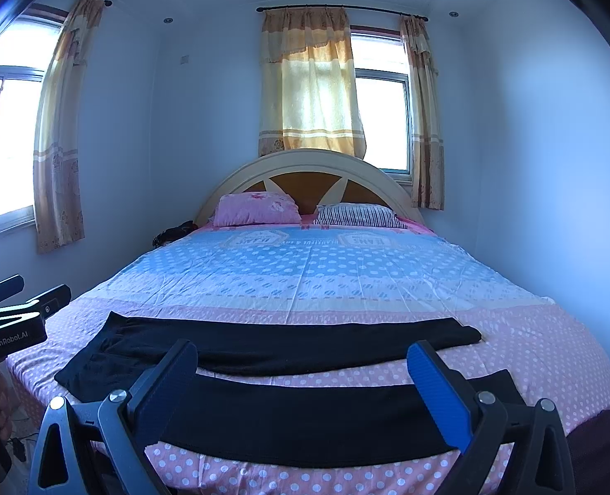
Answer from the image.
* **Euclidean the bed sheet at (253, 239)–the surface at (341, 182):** 1.00 metres
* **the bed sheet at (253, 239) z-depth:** 1.28 metres
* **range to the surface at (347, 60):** 1.69 metres
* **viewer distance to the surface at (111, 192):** 1.47 metres
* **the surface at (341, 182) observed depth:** 1.96 metres
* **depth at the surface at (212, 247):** 1.18 metres
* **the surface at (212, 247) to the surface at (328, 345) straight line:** 0.90 metres
